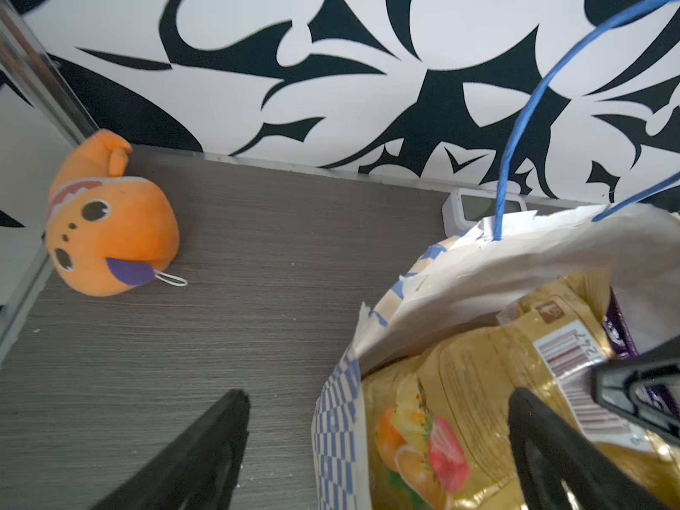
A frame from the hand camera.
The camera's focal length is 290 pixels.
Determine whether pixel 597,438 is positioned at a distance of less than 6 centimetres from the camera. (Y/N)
N
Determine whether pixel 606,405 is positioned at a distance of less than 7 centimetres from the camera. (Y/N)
N
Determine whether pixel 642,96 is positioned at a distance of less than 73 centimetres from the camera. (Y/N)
Y
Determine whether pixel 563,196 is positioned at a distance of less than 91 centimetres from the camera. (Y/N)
Y
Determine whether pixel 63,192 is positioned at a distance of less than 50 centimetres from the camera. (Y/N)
Y
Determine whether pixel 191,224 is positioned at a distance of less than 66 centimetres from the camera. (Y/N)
Y
